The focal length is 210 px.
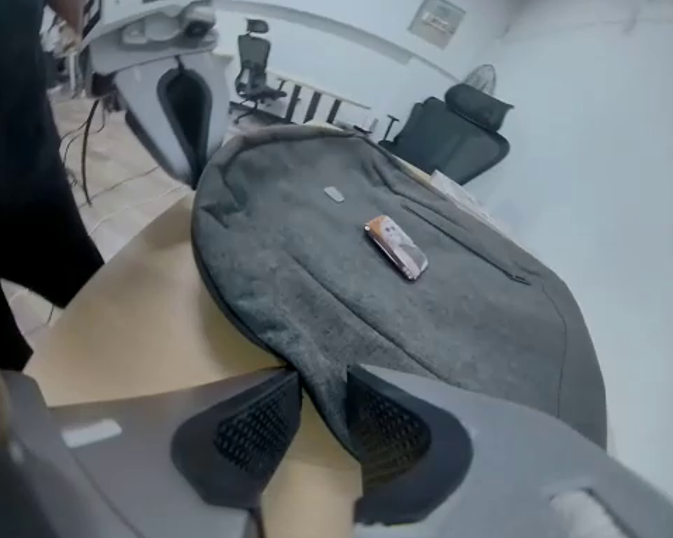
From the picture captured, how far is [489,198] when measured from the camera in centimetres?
111.5

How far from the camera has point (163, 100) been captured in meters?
0.102

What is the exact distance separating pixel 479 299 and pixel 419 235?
0.087 meters

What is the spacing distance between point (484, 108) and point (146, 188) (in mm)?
1835

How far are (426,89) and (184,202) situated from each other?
2.822m

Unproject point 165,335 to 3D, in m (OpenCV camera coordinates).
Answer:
(-0.105, 0.042, 0.105)

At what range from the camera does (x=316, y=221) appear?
0.171m

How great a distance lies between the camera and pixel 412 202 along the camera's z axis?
25.0 centimetres

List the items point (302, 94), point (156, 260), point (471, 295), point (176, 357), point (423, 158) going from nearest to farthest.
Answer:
point (176, 357)
point (156, 260)
point (471, 295)
point (423, 158)
point (302, 94)

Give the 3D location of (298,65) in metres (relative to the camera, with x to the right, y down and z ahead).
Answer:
(-0.399, -2.317, 1.801)

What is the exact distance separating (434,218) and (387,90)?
2618mm

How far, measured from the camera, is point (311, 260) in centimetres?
14.6

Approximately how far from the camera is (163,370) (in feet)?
0.308

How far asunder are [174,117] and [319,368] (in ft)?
0.687

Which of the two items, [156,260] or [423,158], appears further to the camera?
[423,158]

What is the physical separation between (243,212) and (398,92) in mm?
2752

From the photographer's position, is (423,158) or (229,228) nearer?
(229,228)

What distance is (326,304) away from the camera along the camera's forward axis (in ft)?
0.434

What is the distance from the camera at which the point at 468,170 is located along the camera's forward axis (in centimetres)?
75.5

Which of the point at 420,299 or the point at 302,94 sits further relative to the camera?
the point at 302,94

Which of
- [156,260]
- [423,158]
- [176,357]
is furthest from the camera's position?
[423,158]

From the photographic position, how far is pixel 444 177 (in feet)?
1.703

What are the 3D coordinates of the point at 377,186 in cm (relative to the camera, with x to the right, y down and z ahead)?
(5.3, -10.7, 26.1)
